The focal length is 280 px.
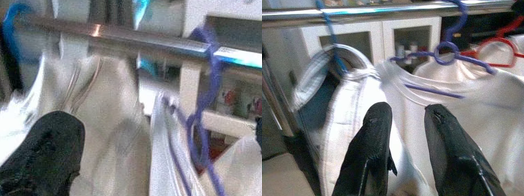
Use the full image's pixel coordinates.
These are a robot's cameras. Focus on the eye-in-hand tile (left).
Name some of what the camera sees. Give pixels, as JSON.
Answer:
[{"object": "purple hanger", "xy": [214, 76]}]

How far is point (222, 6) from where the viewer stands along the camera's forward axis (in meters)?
0.740

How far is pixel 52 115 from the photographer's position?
0.093 metres

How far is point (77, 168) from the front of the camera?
9.1 centimetres

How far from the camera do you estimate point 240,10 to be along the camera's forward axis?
717mm

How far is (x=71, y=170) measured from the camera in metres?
0.083

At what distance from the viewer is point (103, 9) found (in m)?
1.198

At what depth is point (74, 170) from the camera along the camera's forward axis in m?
0.087

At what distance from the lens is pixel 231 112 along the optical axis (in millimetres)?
927
